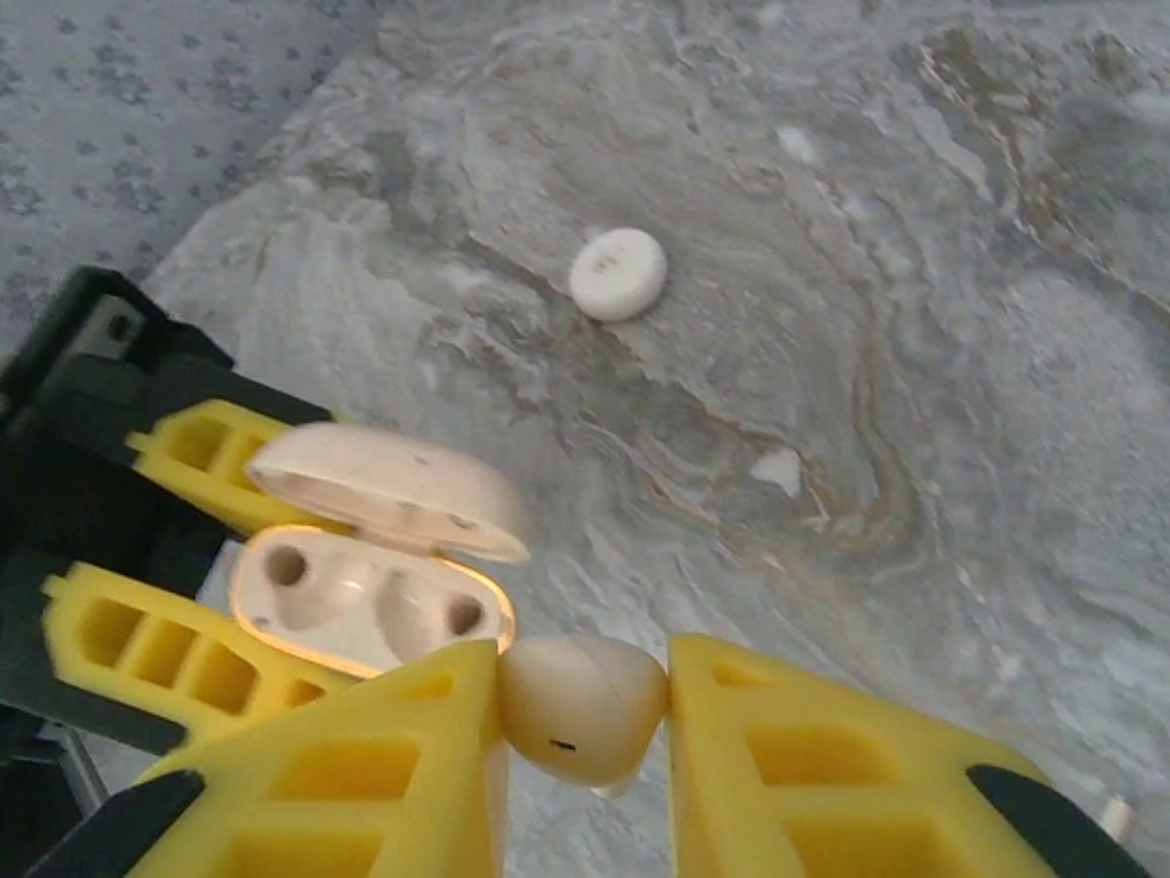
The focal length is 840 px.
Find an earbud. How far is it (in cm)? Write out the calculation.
Pixel: (585, 696)
Edges: (499, 673), (653, 734)
Span in the image = √((653 − 499)² + (734 − 673)²) = 166 px
Physical span ≈ 1.7 cm
Depth = focal length × physical span / span in the image = 840 × 1.7 / 166 = 8.6 cm
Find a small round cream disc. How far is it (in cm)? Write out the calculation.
Pixel: (619, 275)
Edges: (583, 310), (654, 239)
Span in the image = √((654 − 583)² + (310 − 239)²) = 100 px
Physical span ≈ 4.9 cm
Depth = focal length × physical span / span in the image = 840 × 4.9 / 100 = 41.2 cm
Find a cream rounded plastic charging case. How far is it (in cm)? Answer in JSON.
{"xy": [361, 604], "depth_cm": 14.8}
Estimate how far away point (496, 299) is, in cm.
45.8
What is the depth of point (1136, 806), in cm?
23.3
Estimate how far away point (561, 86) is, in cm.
53.8
